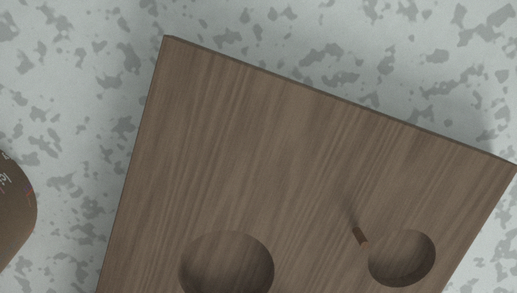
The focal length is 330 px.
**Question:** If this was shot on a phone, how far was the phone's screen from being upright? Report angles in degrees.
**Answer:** 72°

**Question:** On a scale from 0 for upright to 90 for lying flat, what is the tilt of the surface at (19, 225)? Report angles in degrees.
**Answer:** 7°

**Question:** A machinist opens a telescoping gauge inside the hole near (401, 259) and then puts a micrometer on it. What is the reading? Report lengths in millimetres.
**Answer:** 34 millimetres

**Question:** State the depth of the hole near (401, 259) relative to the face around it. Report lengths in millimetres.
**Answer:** 7 millimetres

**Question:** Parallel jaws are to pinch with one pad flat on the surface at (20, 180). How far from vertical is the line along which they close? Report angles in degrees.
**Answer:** 82°

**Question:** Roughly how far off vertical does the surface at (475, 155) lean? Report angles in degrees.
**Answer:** 90°

